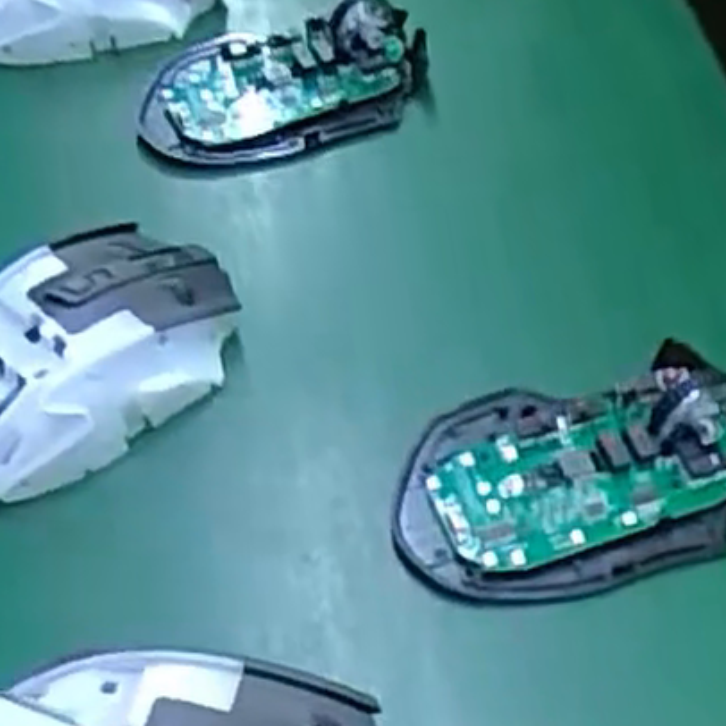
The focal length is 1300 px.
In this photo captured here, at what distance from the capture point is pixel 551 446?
398 mm

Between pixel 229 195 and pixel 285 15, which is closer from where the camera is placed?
pixel 229 195

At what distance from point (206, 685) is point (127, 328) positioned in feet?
0.407

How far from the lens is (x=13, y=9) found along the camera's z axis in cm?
53.4

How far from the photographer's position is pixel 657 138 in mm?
518

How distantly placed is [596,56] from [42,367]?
11.12 inches

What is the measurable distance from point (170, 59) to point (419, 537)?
245 millimetres

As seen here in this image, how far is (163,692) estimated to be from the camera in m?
0.327

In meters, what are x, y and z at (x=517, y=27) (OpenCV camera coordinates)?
(0.066, -0.143, 0.557)

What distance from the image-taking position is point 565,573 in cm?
37.9

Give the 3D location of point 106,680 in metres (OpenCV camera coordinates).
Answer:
(-0.065, 0.080, 0.327)

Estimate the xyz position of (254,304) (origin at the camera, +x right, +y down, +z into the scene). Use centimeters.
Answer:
(-4.1, -2.2, 49.2)

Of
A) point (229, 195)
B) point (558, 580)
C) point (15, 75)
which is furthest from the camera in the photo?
point (15, 75)

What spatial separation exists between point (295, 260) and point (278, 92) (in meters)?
0.067

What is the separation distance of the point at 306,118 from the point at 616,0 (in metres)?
0.147

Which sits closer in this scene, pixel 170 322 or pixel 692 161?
pixel 170 322

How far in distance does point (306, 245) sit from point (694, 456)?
0.179 m

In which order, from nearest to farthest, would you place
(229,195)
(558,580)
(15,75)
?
(558,580) → (229,195) → (15,75)

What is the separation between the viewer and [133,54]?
53.4 centimetres

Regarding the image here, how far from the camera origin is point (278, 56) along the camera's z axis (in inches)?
20.27

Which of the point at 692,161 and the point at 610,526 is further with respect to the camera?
the point at 692,161

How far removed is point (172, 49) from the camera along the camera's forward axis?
1.739 feet

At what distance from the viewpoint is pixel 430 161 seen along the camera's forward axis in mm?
508
